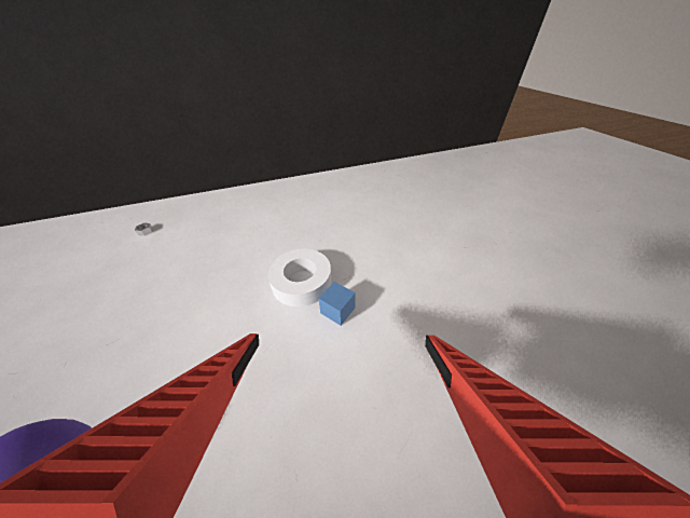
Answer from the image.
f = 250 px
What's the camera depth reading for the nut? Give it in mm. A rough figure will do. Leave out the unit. 318
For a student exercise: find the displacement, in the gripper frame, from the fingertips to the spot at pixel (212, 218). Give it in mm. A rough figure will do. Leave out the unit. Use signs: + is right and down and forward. [-180, -50, 227]
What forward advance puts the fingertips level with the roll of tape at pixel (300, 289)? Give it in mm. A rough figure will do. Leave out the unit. 93
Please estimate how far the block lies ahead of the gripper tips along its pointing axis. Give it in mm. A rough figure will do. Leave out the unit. 76
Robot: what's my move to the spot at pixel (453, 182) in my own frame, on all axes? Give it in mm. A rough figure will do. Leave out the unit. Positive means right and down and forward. [177, -102, 299]
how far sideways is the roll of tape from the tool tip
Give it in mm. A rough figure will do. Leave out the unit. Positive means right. -39
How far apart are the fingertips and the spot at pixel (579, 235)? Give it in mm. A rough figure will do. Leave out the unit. 341
